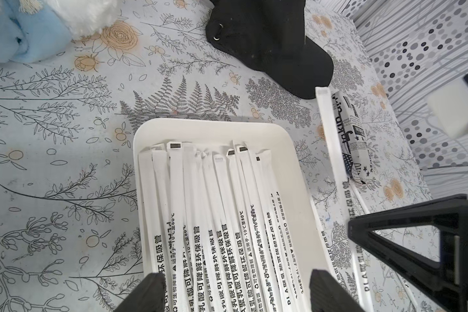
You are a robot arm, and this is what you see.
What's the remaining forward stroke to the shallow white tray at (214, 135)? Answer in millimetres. 170 millimetres
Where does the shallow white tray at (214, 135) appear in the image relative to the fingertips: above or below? above
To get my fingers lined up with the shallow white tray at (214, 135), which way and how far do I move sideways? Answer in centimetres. 2.2 centimetres to the left
